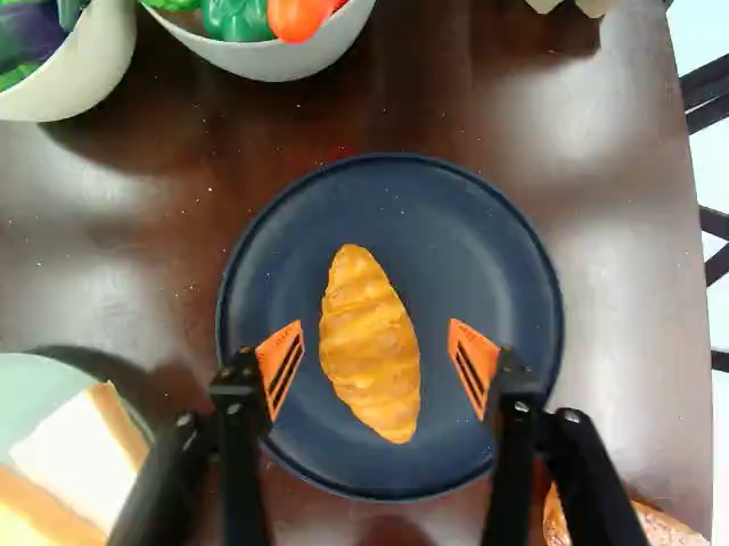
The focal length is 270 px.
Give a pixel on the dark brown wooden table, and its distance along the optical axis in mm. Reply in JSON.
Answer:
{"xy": [638, 286], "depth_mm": 220}

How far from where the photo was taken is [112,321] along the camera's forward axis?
8.43 inches

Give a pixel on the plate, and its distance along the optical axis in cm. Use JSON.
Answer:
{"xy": [490, 262], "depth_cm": 21.3}

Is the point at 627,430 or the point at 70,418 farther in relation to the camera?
the point at 627,430

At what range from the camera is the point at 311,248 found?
8.19 inches

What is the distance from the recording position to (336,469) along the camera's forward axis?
0.205 meters

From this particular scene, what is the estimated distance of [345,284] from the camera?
0.588ft

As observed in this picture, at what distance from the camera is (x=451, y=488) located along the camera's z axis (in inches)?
7.93

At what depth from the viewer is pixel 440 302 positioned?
21.3 cm

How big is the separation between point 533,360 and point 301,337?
17.6 centimetres

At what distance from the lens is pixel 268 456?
0.216 m

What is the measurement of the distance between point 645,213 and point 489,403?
0.746 feet

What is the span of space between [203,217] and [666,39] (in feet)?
1.398

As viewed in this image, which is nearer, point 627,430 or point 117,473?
point 117,473

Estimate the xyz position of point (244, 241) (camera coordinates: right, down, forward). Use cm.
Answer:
(-9.6, -3.1, 19.8)

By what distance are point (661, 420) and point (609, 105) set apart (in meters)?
0.269

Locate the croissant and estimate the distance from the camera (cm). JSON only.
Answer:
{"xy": [370, 345], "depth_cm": 17.0}

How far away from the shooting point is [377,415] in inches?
7.02

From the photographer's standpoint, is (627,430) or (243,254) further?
(627,430)

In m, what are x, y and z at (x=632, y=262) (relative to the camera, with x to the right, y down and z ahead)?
(0.213, -0.019, 0.220)
